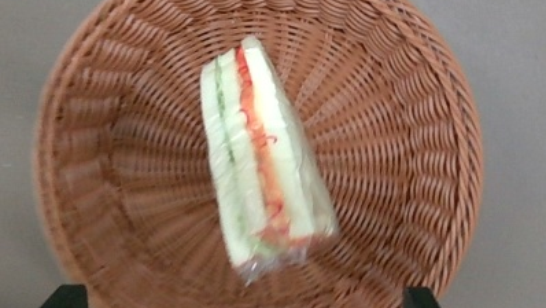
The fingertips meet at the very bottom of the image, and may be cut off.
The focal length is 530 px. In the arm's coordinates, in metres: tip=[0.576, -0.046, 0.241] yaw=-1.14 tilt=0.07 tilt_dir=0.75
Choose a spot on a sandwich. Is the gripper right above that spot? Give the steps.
Sandwich: at (259, 150)
Going straight down, the gripper lands at: (269, 202)
Gap right in the image ≈ -0.006 m
Gap up in the image ≈ 0.024 m
Image right, in the arm's axes = (cos(yaw), sin(yaw)) = (cos(-1.14), sin(-1.14)) = (0.418, -0.909)
Image up, in the arm's axes = (-sin(yaw), cos(yaw)) = (0.909, 0.418)
Move = gap right · image right + gap up · image up = -0.006 · (0.418, -0.909) + 0.024 · (0.909, 0.418) = (0.019, 0.015) m
Goal = tip + move = (0.576, -0.046) + (0.019, 0.015) = (0.595, -0.031) m
Distance to move = √(0.019² + 0.015²) = 0.024 m
Lined up (within 0.02 m)? 0.024 ≥ 0.02, so no
